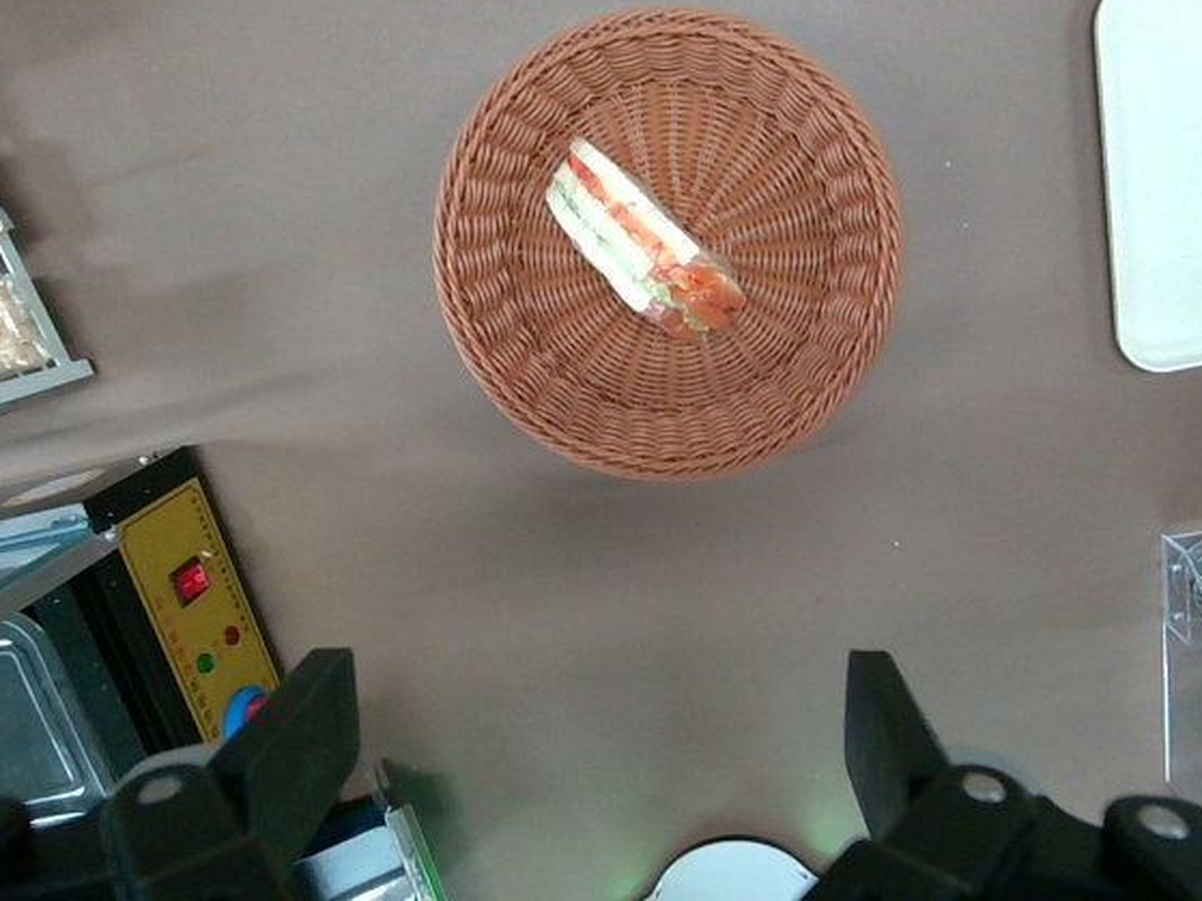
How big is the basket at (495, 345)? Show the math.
Real size: about 28.8 cm
Edge pixels: (667, 9), (667, 478)
Size in the image = 478 - 9 = 469 px
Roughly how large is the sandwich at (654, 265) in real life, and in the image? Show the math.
Real size: about 14.6 cm
Edge pixels: (556, 173), (722, 328)
Size in the image = sqrt((722 - 556)^2 + (328 - 173)^2) = 227 px
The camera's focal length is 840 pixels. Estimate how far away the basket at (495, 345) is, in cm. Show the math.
Depth = focal length * real size / size in the image = 840 * 28.8 / 469 = 51.6 cm
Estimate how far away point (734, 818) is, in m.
0.691
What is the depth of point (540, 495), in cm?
62.1
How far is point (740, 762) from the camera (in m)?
0.677
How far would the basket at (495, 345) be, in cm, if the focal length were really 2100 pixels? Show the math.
Depth = focal length * real size / size in the image = 2100 * 28.8 / 469 = 129.0 cm
